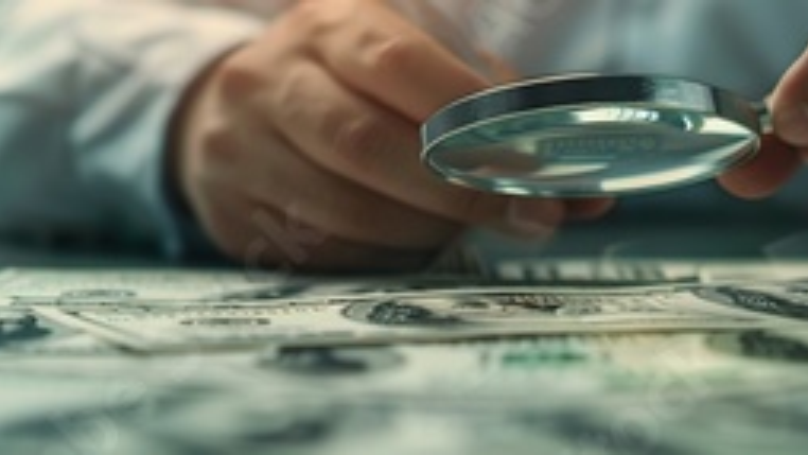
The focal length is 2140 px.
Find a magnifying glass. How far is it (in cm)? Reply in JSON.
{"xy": [593, 135], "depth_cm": 54.6}
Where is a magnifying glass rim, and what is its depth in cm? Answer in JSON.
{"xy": [590, 100], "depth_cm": 51.0}
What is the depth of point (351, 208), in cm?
63.8
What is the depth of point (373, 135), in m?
0.607
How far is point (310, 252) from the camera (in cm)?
65.7
